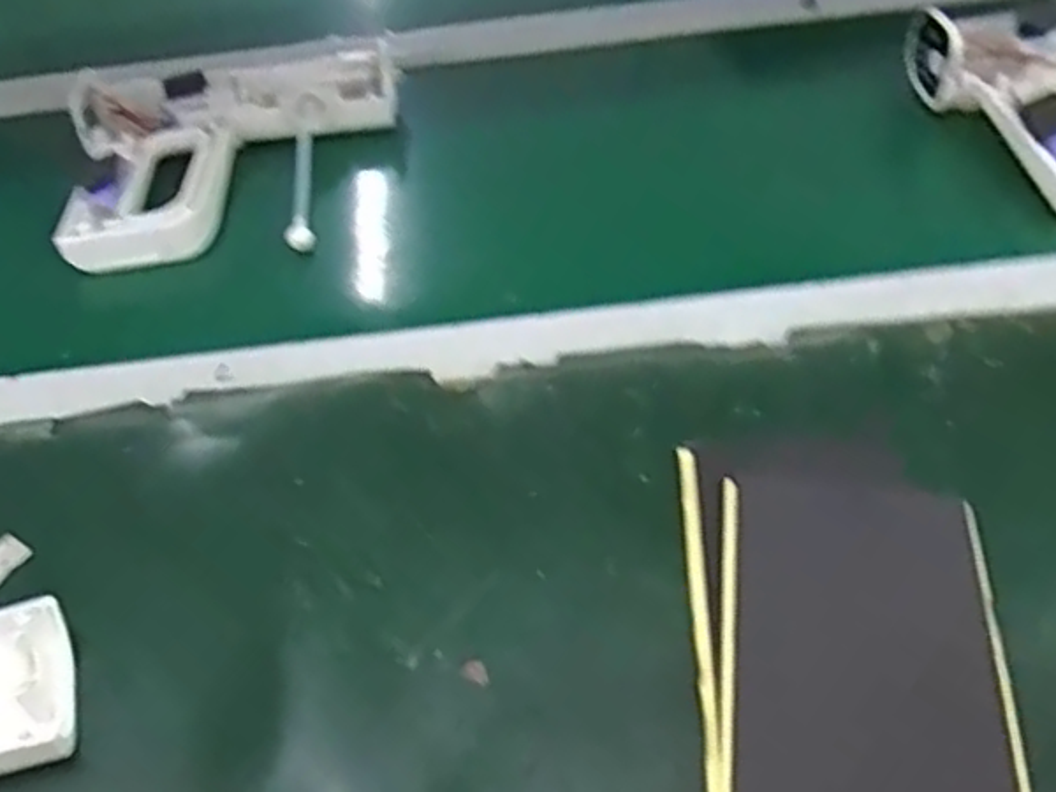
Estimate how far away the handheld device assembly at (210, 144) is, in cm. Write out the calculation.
Edge pixels: (78, 140), (398, 105)
Physical span: about 21.2 cm
Apparent span = sqrt((398 - 78)^2 + (140 - 105)^2) = 322 px
Focal length: about 1010 px
Distance = focal length * physical span / apparent span = 1010 * 21.2 / 322 = 66.5 cm
